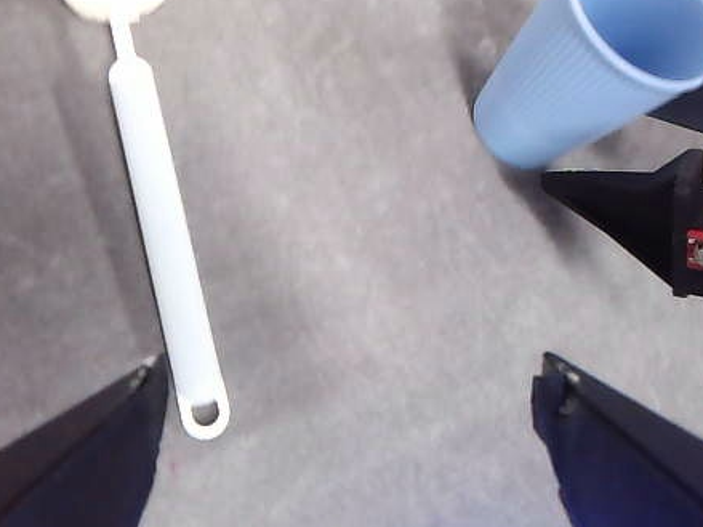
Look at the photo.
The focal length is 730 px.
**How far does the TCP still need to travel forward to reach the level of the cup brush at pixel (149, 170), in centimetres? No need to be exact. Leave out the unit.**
19

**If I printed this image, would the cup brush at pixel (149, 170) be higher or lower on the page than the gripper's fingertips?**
higher

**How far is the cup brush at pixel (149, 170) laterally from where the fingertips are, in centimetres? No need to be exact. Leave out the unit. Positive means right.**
-9

